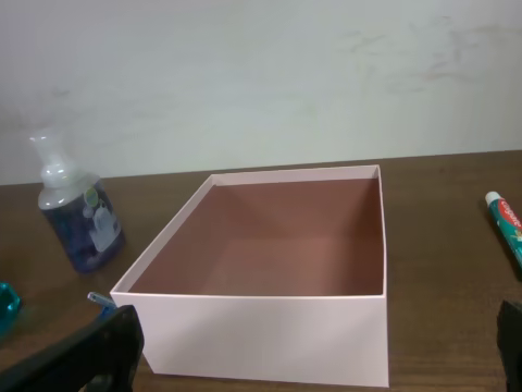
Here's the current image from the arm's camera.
Query: Moving the blue soap bottle seen at (x=75, y=205) away from the photo's centre by pulling: which side is the puller on, right or left?
A. right B. left
Result: B
Query: If this photo were rotated 90 degrees clockwise, would the blue soap bottle seen at (x=75, y=205) end up nearer the top or bottom?
A. bottom B. top
Result: B
